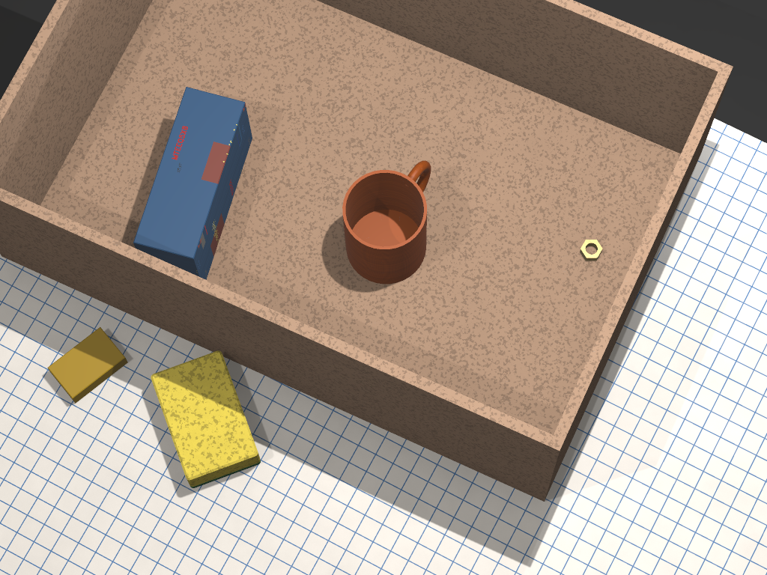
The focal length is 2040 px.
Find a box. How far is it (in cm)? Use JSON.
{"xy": [88, 364], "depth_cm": 201.2}
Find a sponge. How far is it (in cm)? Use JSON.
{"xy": [205, 419], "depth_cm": 197.3}
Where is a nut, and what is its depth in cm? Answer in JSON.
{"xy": [593, 244], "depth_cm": 205.4}
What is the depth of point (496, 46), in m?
2.05
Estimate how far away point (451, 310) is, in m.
2.04
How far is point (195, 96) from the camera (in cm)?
201.0
